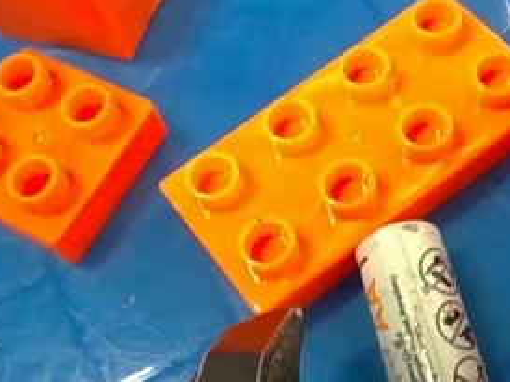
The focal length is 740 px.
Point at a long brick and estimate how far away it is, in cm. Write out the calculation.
Pixel: (368, 140)
Edges: (213, 258), (506, 42)
Span in the image = sqrt((506 - 213)^2 + (258 - 42)^2) = 364 px
True span ≈ 6.3 cm
Depth = focal length * true span / span in the image = 740 * 6.3 / 364 = 12.8 cm
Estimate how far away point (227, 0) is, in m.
0.15
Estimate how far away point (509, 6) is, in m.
0.14
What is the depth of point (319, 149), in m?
0.12
